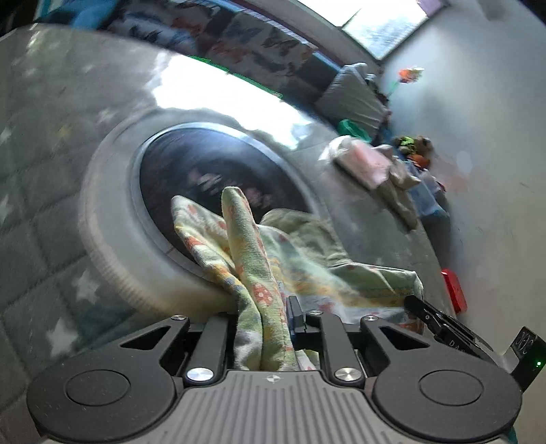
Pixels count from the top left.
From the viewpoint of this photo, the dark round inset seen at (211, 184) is 272 mm away.
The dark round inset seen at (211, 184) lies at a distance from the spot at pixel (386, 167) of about 391 mm.
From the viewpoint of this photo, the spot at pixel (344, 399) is 50 mm away.
